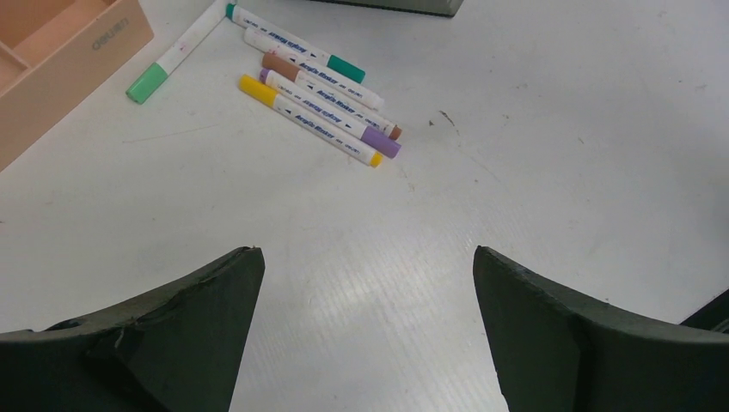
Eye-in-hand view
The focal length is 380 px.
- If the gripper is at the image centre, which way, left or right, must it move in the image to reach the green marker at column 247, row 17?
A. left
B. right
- A
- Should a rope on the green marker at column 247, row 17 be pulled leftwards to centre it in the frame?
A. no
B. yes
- A
